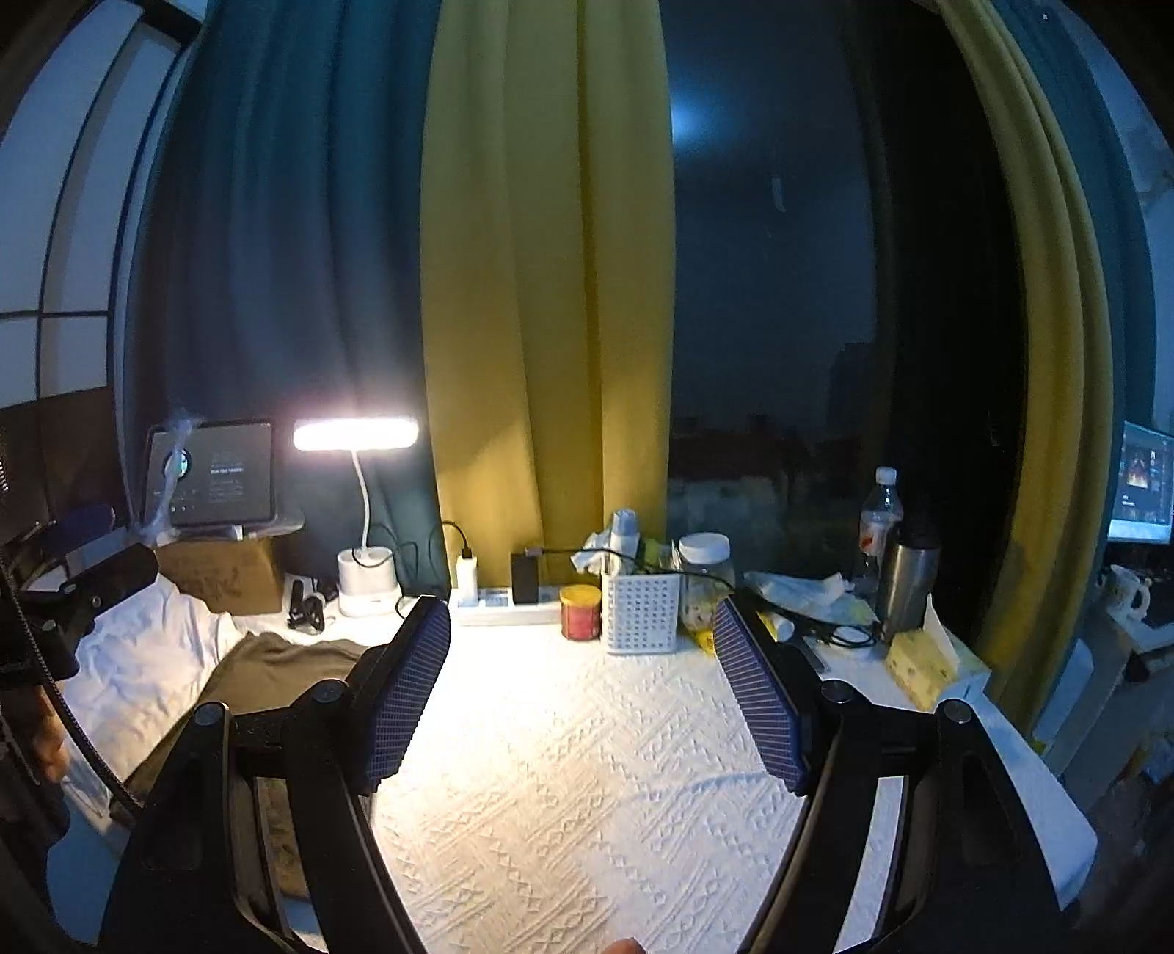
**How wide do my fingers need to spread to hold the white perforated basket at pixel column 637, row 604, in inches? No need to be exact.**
4 in

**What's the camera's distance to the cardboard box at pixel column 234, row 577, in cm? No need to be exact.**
51 cm

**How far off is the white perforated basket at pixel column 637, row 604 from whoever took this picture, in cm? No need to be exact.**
54 cm

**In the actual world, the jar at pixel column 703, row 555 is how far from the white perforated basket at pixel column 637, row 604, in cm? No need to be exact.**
10 cm

